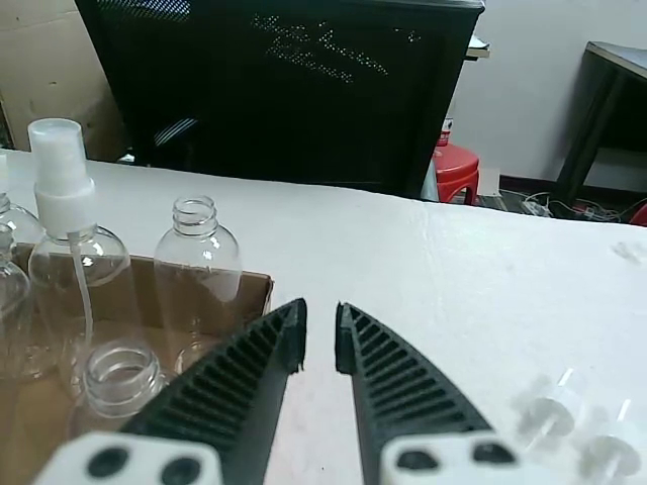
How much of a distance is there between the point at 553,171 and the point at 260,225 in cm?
231.4

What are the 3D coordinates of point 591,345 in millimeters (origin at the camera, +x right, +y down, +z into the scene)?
(197, 77, 347)

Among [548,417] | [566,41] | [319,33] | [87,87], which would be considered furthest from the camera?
[566,41]

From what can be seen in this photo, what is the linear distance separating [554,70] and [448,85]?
73.25 inches

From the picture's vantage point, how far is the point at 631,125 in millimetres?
2088

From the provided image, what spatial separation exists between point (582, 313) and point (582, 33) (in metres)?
2.066

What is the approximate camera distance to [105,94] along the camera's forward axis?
1.592m

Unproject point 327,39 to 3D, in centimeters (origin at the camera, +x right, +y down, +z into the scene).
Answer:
(-0.5, -23.8, 53.5)

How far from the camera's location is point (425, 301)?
1.196ft

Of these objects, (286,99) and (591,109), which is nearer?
(286,99)

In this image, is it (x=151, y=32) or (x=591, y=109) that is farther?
(x=591, y=109)

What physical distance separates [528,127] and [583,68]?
339mm

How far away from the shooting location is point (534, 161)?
7.733 ft

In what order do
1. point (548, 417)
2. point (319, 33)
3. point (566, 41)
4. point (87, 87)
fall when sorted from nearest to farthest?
point (548, 417) → point (319, 33) → point (87, 87) → point (566, 41)

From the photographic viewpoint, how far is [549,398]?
29.7 cm

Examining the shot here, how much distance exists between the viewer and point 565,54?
80.09 inches

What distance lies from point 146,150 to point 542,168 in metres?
2.190

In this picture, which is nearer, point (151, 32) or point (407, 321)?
point (407, 321)

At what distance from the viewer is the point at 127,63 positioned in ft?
1.953

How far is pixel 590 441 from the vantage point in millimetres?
275

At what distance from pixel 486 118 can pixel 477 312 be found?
2121 millimetres

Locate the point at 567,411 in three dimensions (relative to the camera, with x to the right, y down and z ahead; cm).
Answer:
(15.0, 10.7, 29.0)

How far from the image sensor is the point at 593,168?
2.245 meters
